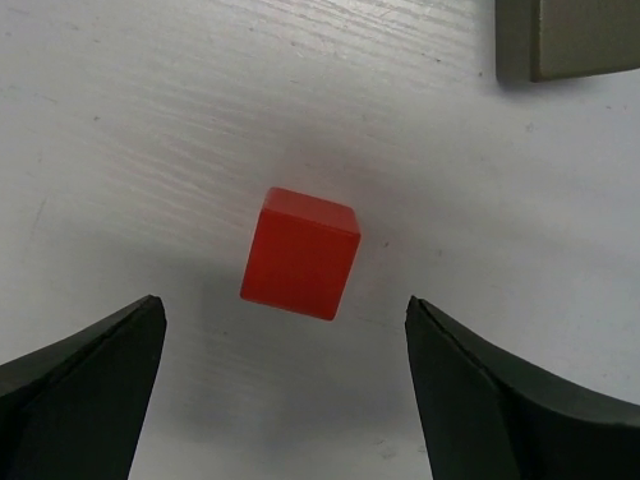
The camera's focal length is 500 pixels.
Q1. Would you say the red block at (299,254) or the surface at (104,365) is farther from the camera?
A1. the red block at (299,254)

Q2. Depth of the surface at (526,69) from the viewer?
A2. about 0.135 meters

Q3. Is the surface at (583,227) farther from the camera than the grey block at (576,15), or is it the other way around?
A3. the surface at (583,227)

Q4. Relative to the camera, is the surface at (427,345) nearer than the surface at (288,161)? Write 1 for yes and 0 for no.
A4. 1

Q5. So how far away from us is the surface at (225,7) in this picture?
A5. about 0.151 meters

